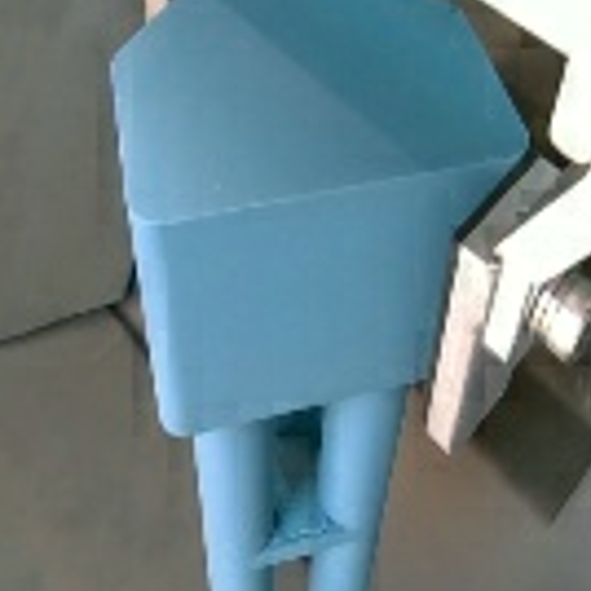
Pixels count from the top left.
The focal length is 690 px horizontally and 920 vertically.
what is distance of point [509, 302] to the camera
A rough figure will do.
About 11 cm.

I want to know how far point [231, 152] is from the camera. A rough figure will do.
That's 12 cm.

Is point [41, 518] nearer than 100 cm to the camera or not? Reply YES or NO.
YES.

Say the depth of point [284, 377]. A rough figure will do.
13 cm, roughly.

In this picture, how far from the camera is point [297, 33]? A rough figure will do.
Maybe 13 cm.

Give the 3D distance separating point [284, 377] and point [509, 302]. A rough figure will do.
5 cm

